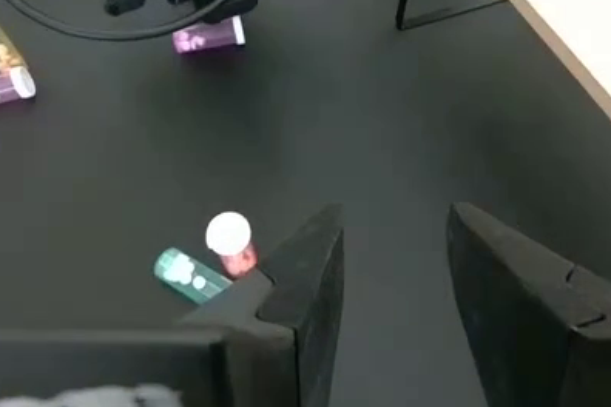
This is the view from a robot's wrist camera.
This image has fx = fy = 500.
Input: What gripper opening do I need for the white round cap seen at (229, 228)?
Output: My estimate is 28 mm.
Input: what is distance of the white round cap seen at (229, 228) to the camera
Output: Approximately 313 mm.
